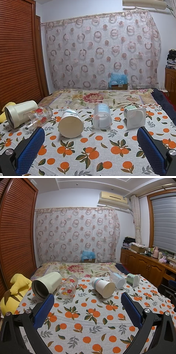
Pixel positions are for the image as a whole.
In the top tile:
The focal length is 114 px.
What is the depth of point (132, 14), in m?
1.665
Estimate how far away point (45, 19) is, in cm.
200.9
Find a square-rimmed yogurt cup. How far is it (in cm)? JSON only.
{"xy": [135, 117], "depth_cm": 31.5}
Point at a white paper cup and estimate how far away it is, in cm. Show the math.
Pixel: (70, 123)
Edge pixels: (60, 119), (83, 130)
Size in pixels = sqrt((83 - 60)^2 + (130 - 119)^2) = 25 px
Physical size ≈ 7.0 cm
Distance from the camera = focal length * physical size / size in pixels = 114 * 7.0 / 25 = 31.9 cm
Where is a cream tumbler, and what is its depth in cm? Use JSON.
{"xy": [21, 113], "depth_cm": 36.9}
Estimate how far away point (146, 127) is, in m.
0.316
